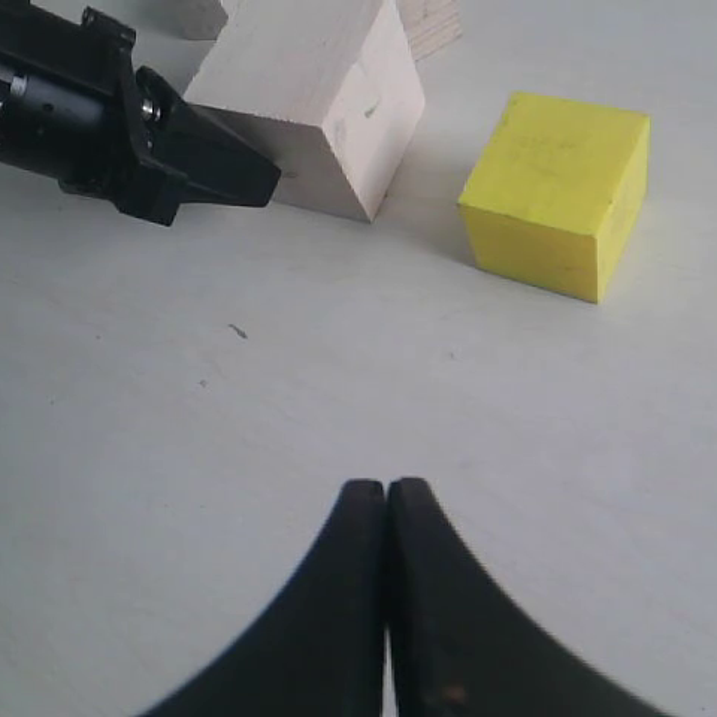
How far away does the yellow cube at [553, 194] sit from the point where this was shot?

0.297 metres

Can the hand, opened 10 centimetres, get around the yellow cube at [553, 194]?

Yes

